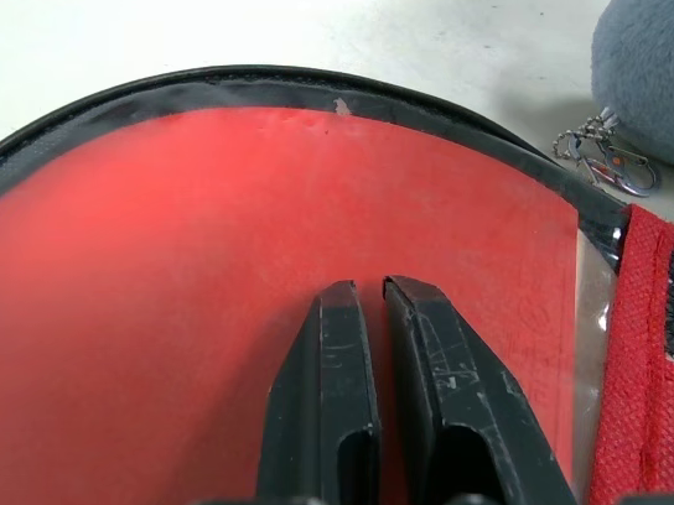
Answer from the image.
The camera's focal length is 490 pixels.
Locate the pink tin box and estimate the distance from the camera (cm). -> I can't answer that: there isn't a pink tin box in the photo.
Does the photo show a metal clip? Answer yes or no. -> yes
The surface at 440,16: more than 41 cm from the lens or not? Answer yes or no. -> no
